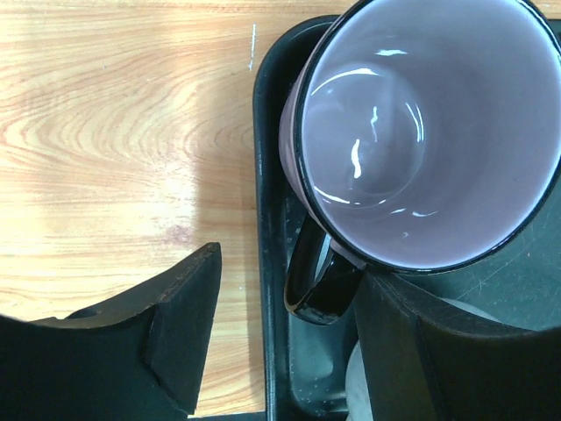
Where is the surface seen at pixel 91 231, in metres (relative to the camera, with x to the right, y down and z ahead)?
(-0.102, 0.009, 0.179)

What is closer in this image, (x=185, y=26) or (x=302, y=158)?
(x=302, y=158)

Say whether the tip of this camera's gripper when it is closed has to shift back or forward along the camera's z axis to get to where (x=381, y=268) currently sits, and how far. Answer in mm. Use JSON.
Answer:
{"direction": "back", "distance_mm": 33}

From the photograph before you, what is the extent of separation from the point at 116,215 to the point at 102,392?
0.442ft

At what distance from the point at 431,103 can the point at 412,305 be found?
0.365ft

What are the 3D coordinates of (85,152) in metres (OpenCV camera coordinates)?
(-0.101, -0.031, 0.171)

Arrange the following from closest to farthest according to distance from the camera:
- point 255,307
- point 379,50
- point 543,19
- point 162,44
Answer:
point 543,19 < point 379,50 < point 162,44 < point 255,307

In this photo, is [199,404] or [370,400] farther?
[199,404]

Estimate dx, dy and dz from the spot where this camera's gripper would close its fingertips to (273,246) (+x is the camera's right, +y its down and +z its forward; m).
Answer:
(-0.005, -0.001, 0.030)

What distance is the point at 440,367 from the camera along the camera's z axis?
0.06 m

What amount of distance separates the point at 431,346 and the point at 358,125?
0.13 meters

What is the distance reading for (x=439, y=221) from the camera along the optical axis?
139mm

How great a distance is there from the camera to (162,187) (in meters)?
0.18

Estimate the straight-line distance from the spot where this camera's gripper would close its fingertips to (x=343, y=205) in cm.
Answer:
5.1

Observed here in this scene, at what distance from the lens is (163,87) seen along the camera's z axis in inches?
6.68

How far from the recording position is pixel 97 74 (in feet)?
0.54

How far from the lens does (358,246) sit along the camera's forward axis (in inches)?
4.22

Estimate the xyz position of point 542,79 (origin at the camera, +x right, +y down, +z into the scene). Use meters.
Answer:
(0.082, -0.043, 0.108)

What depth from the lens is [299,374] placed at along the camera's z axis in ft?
0.68

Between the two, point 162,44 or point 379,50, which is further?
point 162,44

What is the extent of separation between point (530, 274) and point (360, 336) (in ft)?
0.51

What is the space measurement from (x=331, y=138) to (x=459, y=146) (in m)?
0.06

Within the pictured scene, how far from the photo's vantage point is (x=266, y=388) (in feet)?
0.60

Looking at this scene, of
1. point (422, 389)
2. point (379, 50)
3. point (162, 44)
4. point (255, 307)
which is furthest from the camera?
point (255, 307)

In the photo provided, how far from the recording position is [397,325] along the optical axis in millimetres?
85

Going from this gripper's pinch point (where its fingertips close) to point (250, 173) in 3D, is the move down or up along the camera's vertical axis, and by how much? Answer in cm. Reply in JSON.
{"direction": "up", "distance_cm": 4.0}

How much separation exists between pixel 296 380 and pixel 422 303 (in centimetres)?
14.7
